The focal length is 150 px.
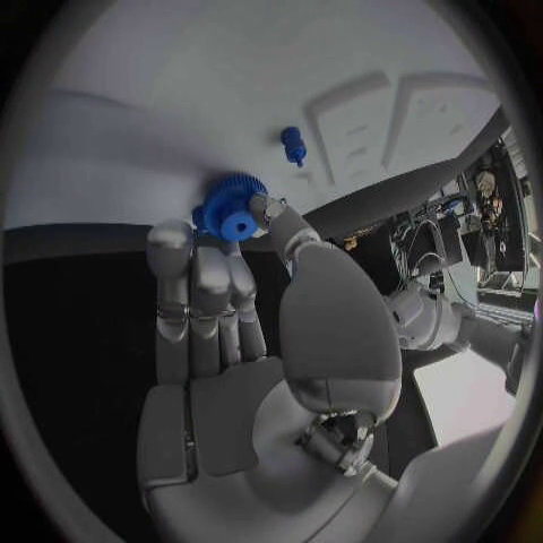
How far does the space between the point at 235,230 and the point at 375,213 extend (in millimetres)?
447

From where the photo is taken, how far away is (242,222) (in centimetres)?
12.6

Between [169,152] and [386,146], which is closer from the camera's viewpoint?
[169,152]

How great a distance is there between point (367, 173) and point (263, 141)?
0.443 feet

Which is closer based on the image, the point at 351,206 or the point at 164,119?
the point at 164,119

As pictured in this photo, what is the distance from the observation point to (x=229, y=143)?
0.08 m

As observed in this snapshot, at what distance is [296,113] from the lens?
0.07 meters

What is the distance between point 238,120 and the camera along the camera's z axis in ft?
0.22

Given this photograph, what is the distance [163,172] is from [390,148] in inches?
7.59

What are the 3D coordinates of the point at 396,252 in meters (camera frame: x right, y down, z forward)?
(1.673, -0.190, 1.562)

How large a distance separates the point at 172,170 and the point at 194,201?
4.3 cm

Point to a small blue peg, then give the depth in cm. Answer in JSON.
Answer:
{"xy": [294, 146], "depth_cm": 8.1}

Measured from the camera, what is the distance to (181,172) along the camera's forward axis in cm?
8.9

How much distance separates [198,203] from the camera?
0.427ft

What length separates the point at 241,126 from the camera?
72 millimetres

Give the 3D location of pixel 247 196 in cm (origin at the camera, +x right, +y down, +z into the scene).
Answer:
(-1.6, -4.8, 11.7)

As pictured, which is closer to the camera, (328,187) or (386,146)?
(386,146)

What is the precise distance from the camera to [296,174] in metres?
0.13
